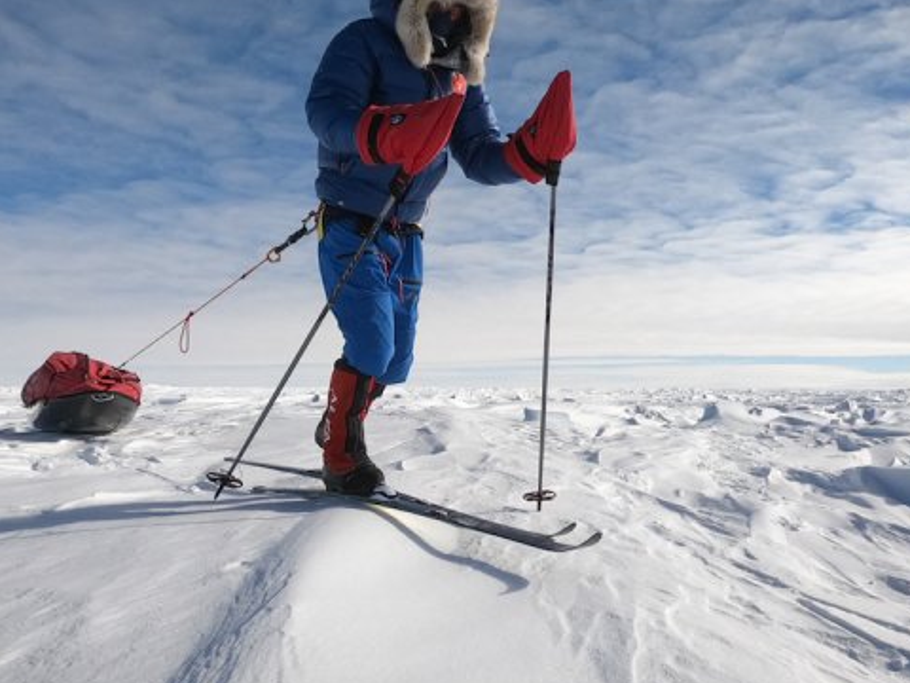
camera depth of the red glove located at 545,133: 8 feet
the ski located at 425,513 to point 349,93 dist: 5 feet
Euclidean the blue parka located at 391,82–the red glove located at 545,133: 2 feet
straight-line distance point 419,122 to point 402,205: 2 feet
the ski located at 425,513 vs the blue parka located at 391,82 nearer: the ski
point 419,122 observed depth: 7 feet
